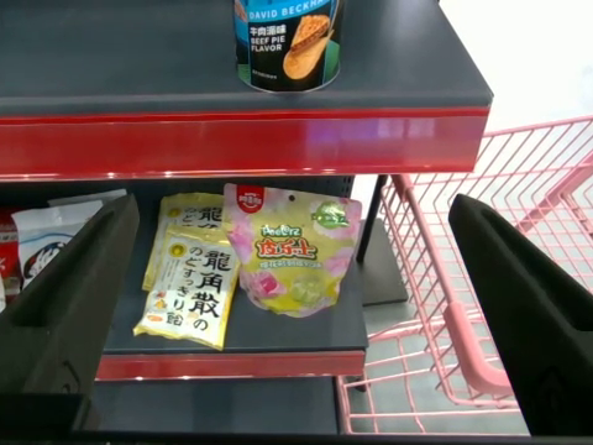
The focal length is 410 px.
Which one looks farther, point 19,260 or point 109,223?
point 19,260

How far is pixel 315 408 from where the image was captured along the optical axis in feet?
3.06

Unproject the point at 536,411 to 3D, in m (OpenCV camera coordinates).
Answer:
(0.050, 0.040, 0.089)

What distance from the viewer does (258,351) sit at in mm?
583

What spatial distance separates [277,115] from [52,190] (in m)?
0.59

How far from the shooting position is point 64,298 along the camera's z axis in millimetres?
80

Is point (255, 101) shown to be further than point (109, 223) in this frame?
Yes

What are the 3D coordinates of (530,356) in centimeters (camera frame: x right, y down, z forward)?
(5.0, 2.9, 9.1)

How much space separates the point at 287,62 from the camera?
236 millimetres

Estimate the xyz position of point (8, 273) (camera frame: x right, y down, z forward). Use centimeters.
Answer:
(-45.1, 8.1, 58.9)

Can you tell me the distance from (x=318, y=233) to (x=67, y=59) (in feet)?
1.11

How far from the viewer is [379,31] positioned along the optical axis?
0.965ft

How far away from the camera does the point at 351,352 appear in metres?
0.60

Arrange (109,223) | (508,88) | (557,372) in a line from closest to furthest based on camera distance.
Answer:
(557,372) < (109,223) < (508,88)

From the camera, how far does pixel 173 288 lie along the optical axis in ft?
1.97

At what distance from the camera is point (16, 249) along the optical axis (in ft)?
2.01

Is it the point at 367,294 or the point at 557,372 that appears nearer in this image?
the point at 557,372

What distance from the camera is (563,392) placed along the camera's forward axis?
0.08 metres

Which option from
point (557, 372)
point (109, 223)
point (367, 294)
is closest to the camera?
point (557, 372)

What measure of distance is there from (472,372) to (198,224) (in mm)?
458

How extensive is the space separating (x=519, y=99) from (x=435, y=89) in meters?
1.70

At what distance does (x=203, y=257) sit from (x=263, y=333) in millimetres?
153

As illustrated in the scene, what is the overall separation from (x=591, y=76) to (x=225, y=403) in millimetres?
1944
